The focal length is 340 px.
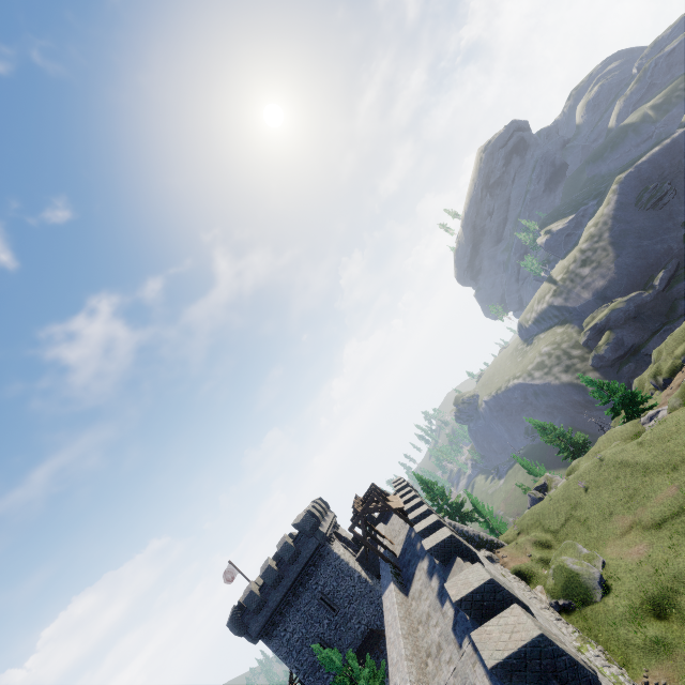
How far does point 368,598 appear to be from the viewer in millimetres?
31453

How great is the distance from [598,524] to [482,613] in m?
26.1

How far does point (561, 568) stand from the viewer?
2442 centimetres

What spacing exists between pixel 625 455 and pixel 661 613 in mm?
14584

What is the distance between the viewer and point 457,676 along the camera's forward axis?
1109 centimetres

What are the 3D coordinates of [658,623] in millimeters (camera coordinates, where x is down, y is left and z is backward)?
(15163, -17069, -18484)

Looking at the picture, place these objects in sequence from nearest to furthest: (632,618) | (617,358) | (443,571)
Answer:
(443,571) → (632,618) → (617,358)

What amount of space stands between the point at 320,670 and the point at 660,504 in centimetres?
3059

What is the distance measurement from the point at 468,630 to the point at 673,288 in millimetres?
91102

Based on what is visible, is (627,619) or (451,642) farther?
(627,619)

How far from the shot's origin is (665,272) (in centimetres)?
7300

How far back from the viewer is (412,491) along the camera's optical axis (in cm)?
2734

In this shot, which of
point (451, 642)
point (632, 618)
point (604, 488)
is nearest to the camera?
point (451, 642)

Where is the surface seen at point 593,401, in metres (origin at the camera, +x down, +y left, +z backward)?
(13.26, -56.01, -76.44)

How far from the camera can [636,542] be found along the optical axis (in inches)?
939

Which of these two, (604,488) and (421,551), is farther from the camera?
(604,488)

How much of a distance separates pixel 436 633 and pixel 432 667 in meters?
1.44

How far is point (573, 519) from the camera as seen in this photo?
3139 cm

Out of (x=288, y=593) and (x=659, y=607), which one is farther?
(x=288, y=593)

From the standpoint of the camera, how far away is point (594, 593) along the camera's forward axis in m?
21.8

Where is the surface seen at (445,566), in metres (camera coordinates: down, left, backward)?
(9.39, -4.32, -14.34)

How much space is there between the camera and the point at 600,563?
2370 cm

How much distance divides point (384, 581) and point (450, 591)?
12.6m
